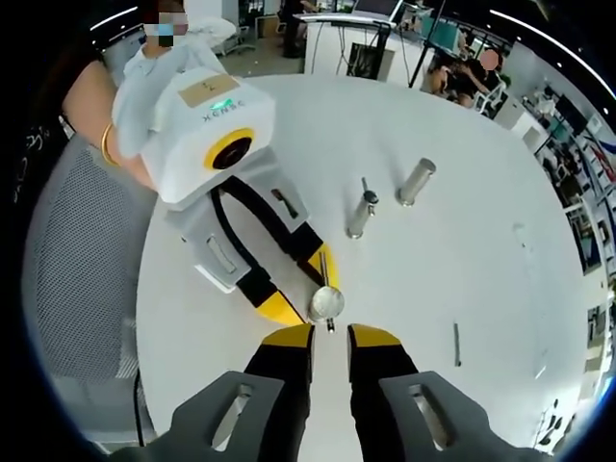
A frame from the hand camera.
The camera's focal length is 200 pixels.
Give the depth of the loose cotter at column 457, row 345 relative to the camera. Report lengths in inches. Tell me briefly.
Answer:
The loose cotter at column 457, row 345 is at a depth of 6.4 in.
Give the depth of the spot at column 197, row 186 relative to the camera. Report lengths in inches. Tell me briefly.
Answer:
The spot at column 197, row 186 is at a depth of 3.5 in.
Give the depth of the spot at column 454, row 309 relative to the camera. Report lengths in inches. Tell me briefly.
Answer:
The spot at column 454, row 309 is at a depth of 7.1 in.
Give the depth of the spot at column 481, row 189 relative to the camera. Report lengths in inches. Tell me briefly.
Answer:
The spot at column 481, row 189 is at a depth of 10.7 in.
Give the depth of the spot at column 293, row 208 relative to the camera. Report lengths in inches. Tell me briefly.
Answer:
The spot at column 293, row 208 is at a depth of 5.7 in.
